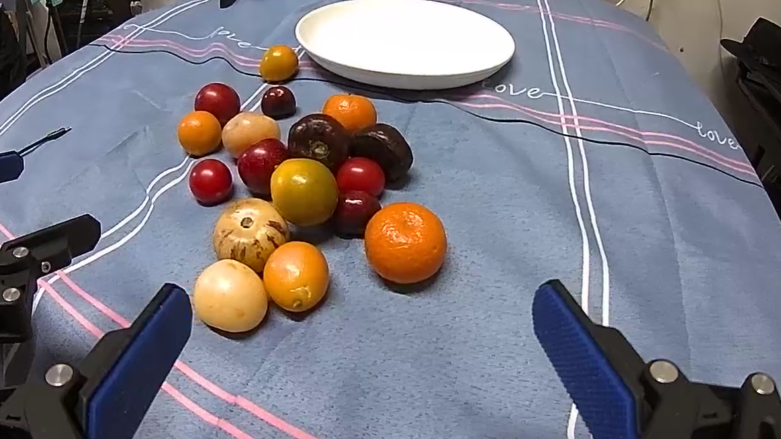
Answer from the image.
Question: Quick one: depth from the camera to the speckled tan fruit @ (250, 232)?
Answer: 225 millimeters

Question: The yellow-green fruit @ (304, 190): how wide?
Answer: 40 millimeters

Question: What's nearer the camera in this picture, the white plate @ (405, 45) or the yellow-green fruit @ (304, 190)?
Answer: the yellow-green fruit

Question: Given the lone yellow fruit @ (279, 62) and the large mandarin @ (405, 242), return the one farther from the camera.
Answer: the lone yellow fruit

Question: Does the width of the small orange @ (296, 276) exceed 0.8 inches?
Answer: yes

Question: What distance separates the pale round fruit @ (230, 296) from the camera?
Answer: 190 millimeters

